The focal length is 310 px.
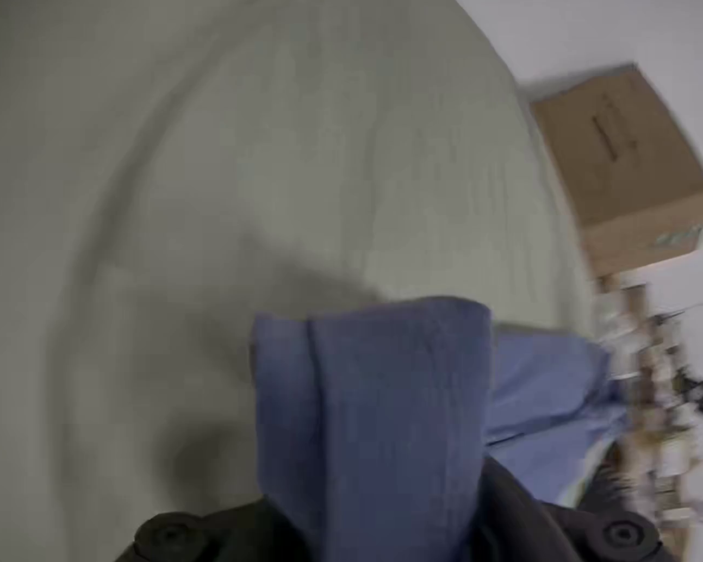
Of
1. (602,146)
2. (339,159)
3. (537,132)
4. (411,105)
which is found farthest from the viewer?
(537,132)

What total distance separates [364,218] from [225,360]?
11.1cm

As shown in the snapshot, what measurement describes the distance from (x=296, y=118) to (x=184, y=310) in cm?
12.3

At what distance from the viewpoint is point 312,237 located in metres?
0.155

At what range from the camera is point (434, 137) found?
0.880ft

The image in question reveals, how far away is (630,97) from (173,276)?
3.938 feet

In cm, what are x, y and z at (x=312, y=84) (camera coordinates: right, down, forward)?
(-3.0, -13.1, 18.1)

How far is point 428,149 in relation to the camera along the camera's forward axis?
9.99 inches

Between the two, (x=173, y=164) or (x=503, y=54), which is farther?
(x=503, y=54)

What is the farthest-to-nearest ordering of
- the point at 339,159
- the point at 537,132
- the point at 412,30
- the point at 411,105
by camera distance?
the point at 537,132 → the point at 412,30 → the point at 411,105 → the point at 339,159

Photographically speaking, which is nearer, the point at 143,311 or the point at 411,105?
the point at 143,311

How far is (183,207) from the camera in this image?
0.381 ft

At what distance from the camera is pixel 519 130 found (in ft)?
1.926

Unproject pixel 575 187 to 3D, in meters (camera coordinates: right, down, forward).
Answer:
(0.658, -0.287, 0.730)

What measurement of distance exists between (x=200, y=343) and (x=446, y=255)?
18.2cm

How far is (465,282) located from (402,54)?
0.880 feet

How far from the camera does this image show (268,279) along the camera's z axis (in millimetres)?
134

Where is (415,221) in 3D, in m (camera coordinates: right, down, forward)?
(0.045, -0.042, 0.213)

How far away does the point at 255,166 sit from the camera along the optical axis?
0.467 feet

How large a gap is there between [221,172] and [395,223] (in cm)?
11.2

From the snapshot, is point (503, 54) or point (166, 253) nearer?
point (166, 253)

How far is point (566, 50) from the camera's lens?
0.732m

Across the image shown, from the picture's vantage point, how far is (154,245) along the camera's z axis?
105mm
